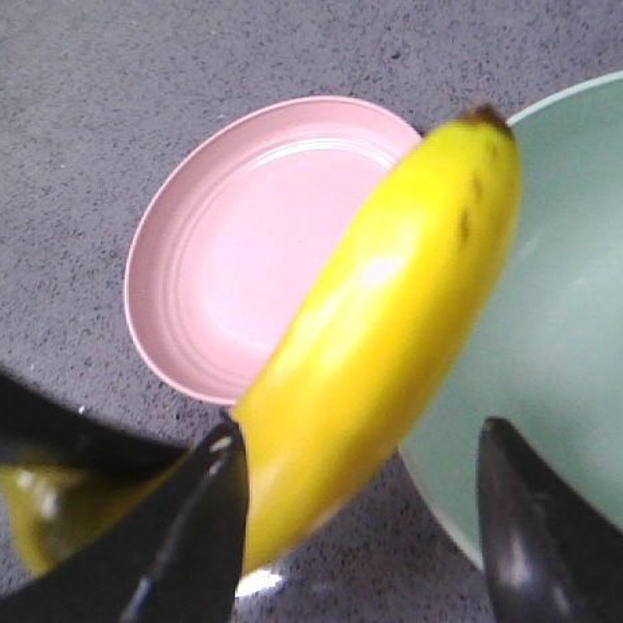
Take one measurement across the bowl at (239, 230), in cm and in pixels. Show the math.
Real size ≈ 19.2 cm
Edges: (150, 365), (335, 97)
Apparent size = sqrt((335 - 150)^2 + (365 - 97)^2) = 326 px
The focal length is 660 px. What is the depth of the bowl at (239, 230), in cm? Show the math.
Depth = focal length * real size / apparent size = 660 * 19.2 / 326 = 38.9 cm
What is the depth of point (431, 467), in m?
0.21
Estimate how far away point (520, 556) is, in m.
0.09
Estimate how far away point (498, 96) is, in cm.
38.6
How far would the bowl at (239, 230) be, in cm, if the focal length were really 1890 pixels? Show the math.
Depth = focal length * real size / apparent size = 1890 * 19.2 / 326 = 111.3 cm
